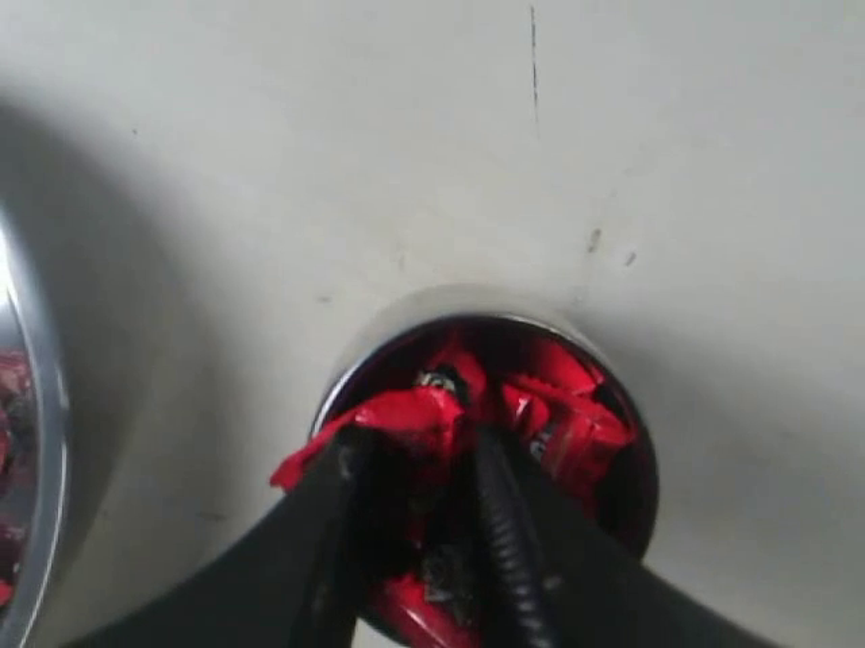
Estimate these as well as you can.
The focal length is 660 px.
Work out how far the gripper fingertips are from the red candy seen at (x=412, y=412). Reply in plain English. The red candy seen at (x=412, y=412) sits 1.2 centimetres from the gripper's fingertips.
